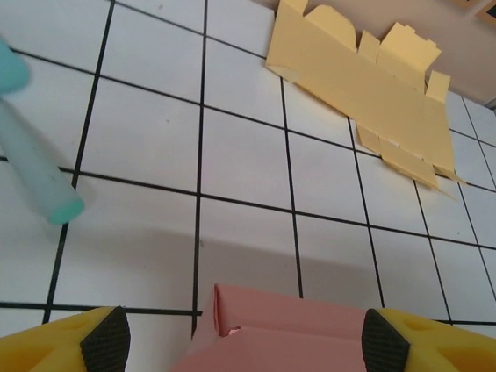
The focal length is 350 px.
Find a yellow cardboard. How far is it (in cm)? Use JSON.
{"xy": [374, 83], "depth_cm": 50.8}
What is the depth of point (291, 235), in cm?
33.3
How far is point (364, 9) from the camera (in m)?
0.516
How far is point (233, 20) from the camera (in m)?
0.423
